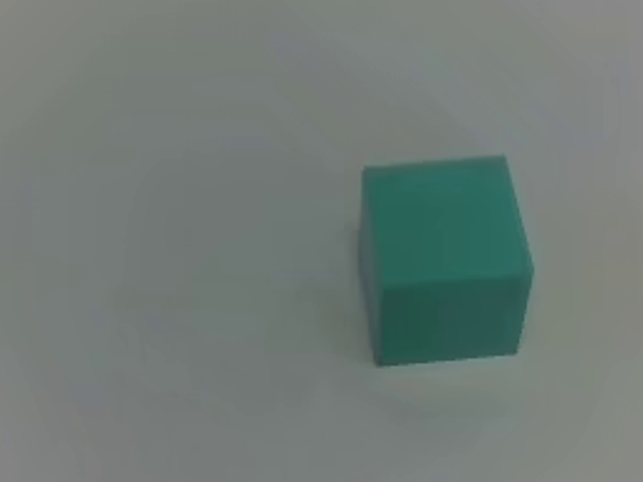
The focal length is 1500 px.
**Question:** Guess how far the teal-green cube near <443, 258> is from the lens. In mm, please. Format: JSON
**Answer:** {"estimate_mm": 396}

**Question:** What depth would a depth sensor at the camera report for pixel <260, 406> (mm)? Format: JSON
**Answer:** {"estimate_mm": 416}

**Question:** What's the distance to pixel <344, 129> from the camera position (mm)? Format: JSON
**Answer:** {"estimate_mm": 476}

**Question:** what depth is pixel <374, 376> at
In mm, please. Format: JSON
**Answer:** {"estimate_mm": 422}

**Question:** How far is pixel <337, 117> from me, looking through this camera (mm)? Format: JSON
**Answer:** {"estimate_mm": 479}

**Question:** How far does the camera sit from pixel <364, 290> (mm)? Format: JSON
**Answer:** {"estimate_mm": 437}

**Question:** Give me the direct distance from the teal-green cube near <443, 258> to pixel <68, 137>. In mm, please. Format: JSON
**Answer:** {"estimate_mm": 141}

